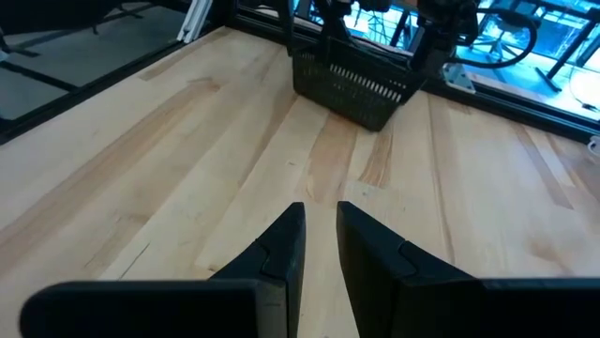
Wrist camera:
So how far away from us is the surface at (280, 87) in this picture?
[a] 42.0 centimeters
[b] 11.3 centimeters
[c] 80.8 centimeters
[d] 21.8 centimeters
a
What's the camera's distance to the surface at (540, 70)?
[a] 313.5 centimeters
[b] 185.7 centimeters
a
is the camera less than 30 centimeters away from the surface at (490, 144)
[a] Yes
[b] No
b
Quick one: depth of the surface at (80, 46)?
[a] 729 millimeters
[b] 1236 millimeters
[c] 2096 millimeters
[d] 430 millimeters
c
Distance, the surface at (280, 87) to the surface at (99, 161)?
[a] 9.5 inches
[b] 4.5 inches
a
